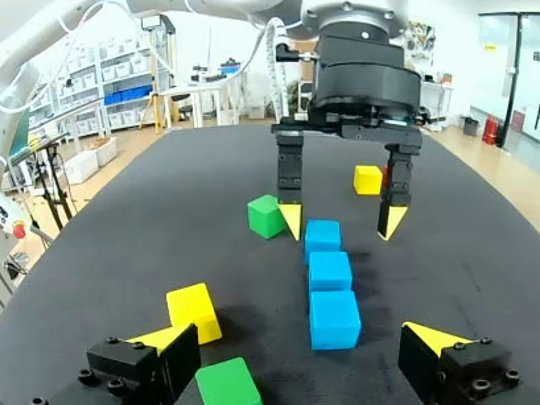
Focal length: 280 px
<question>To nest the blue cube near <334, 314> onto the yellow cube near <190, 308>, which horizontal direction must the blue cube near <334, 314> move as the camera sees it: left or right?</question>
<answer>left</answer>
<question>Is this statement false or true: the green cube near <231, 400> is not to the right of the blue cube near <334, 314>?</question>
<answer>true</answer>
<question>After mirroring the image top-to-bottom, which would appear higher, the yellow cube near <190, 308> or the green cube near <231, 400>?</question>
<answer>the green cube</answer>
